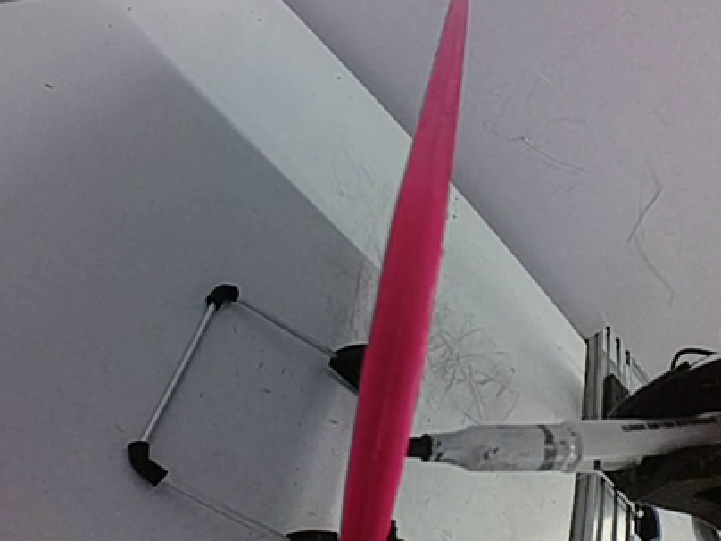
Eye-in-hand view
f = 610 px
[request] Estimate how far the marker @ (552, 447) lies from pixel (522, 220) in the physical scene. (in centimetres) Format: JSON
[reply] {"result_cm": 76.8}
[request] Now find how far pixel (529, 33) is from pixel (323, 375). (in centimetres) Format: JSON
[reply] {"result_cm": 53.8}
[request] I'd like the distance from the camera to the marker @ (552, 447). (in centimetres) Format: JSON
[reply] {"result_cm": 9.7}
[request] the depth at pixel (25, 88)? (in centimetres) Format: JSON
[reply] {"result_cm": 38.6}
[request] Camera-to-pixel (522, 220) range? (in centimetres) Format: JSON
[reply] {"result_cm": 83.3}
